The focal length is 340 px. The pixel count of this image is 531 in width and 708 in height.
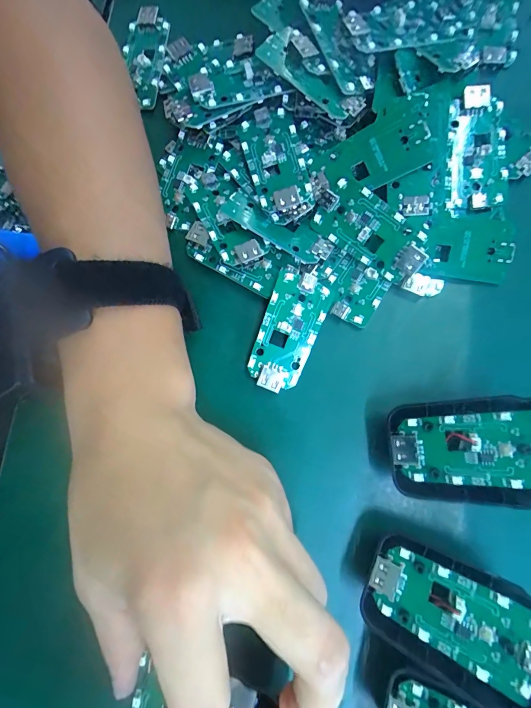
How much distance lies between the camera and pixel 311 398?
0.626 ft

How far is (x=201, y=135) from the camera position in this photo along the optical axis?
206 millimetres

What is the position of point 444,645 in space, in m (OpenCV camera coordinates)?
(0.074, 0.121, 0.142)

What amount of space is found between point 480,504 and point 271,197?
178mm

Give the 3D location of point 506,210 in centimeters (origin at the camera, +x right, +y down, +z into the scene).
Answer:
(13.3, -7.9, 18.9)

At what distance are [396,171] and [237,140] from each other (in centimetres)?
9.4

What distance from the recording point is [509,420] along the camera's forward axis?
15.0 cm

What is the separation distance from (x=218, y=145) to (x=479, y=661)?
0.280 m

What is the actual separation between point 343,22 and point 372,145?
2.79 inches

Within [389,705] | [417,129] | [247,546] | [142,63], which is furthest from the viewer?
[142,63]

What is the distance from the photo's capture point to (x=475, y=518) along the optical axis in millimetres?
145

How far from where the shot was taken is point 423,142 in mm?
180

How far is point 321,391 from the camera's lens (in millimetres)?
191

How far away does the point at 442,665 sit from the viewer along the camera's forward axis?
0.454 ft

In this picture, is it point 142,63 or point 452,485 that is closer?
point 452,485

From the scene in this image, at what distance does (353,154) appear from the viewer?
18.7 cm

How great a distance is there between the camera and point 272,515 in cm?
13.4

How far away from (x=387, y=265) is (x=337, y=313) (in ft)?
0.123

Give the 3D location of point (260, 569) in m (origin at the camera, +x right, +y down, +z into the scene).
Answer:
(-0.002, 0.072, 0.114)

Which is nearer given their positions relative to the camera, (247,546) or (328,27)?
(247,546)

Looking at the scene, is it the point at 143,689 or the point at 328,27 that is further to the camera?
the point at 328,27

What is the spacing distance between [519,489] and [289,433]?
10.6 cm

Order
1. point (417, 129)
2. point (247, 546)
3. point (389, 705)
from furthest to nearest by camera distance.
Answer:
point (417, 129) → point (389, 705) → point (247, 546)
